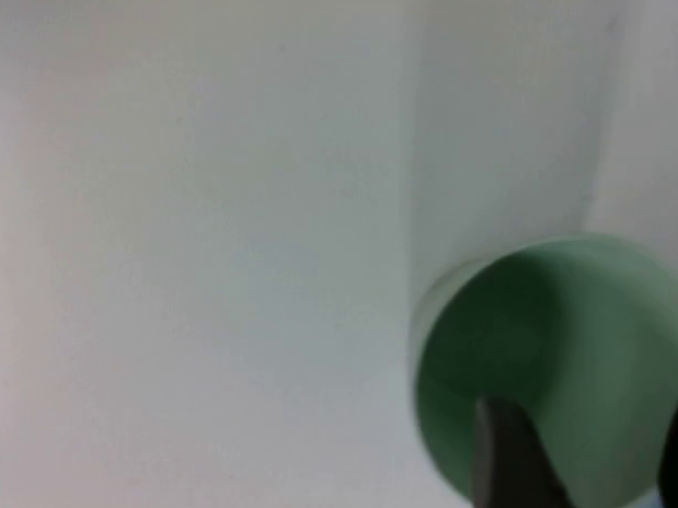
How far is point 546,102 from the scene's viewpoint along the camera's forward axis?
0.811 feet

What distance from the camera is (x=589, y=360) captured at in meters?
0.226

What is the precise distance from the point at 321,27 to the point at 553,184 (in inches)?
4.06

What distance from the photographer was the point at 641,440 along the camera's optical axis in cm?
18.3

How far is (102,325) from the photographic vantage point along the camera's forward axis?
0.252m

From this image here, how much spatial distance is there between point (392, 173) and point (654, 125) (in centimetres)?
9.7

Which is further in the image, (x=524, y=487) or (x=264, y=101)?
(x=264, y=101)

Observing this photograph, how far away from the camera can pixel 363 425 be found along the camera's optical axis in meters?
0.257

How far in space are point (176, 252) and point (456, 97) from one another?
0.390 feet

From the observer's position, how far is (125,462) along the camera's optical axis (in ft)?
0.838

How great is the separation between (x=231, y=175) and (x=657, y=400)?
159 mm

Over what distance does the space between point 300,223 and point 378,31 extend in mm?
75

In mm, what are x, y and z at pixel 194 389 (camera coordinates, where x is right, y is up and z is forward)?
(-56, -52, 255)

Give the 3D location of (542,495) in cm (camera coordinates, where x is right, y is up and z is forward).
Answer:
(2.5, -2.9, 8.1)

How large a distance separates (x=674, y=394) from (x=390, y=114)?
13.2cm

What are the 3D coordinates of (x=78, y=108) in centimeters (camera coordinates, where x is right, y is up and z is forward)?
(-9.5, 5.3, 24.6)

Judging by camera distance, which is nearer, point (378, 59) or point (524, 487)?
point (524, 487)

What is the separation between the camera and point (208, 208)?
249mm

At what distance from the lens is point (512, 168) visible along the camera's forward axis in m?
0.249

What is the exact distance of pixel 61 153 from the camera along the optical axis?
24.7 cm

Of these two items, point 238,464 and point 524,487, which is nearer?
point 524,487
